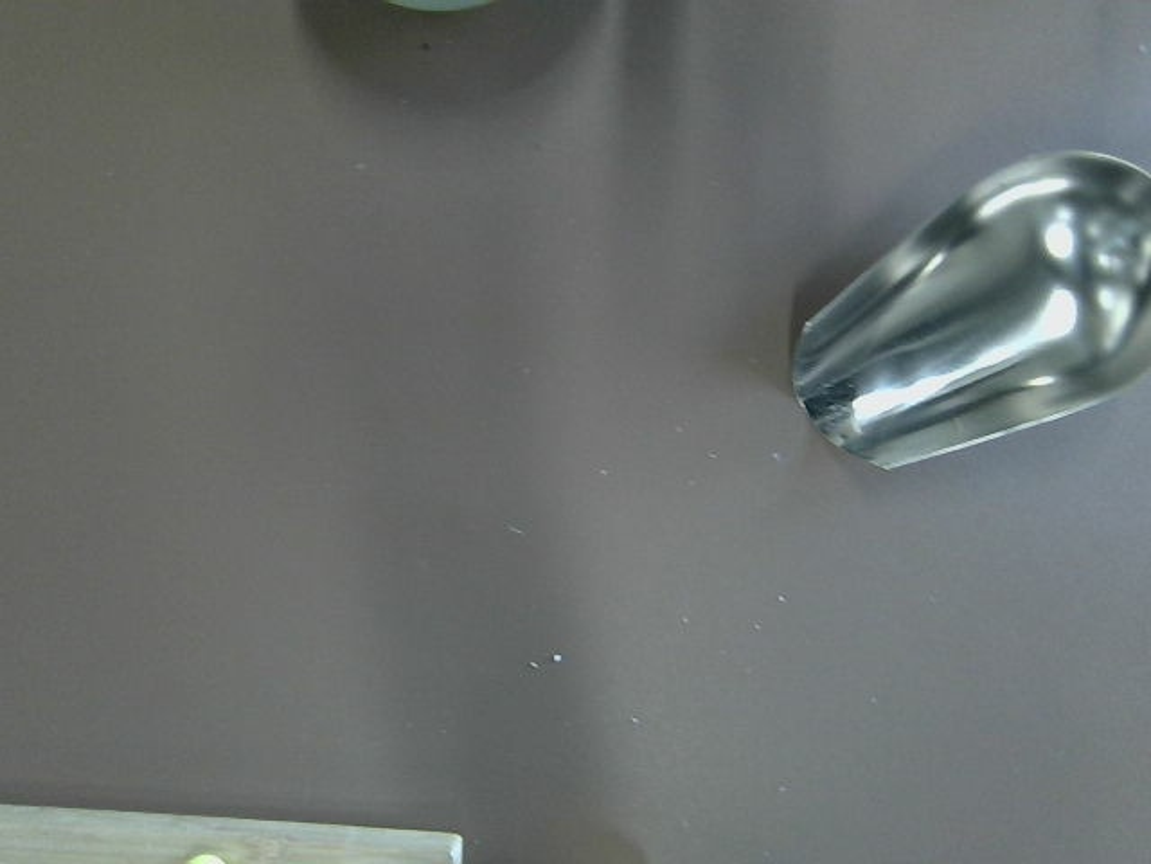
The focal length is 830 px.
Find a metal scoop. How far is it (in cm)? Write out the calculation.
Location: (981, 344)
Opposite edges: (948, 207), (1018, 428)
Size in pixels = sqrt((1018 - 948)^2 + (428 - 207)^2) = 232 px
Actual size: about 9.5 cm
Depth = focal length * actual size / size in pixels = 830 * 9.5 / 232 = 34.0 cm
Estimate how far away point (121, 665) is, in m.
0.39
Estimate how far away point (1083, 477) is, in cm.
35.9
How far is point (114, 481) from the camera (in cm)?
38.0
